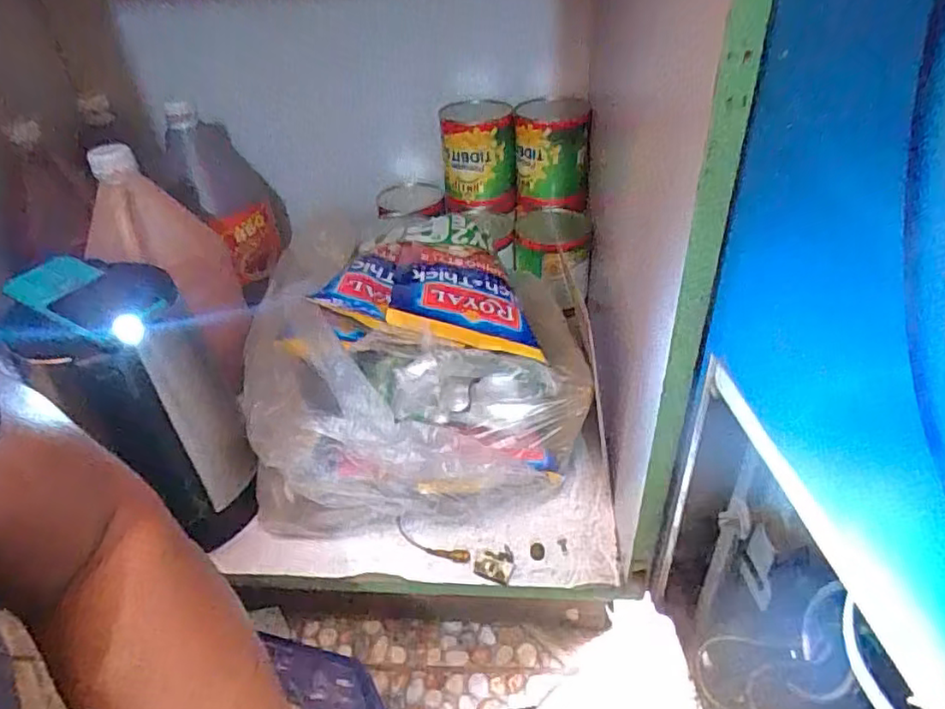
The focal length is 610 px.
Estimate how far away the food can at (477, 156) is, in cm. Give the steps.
Edges: (475, 100), (480, 209)
Real size ≈ 15.3 cm
Apparent size = sqrt((480 - 475)^2 + (209 - 100)^2) = 109 px
Distance from the camera = focal length * real size / apparent size = 610 * 15.3 / 109 = 85.6 cm
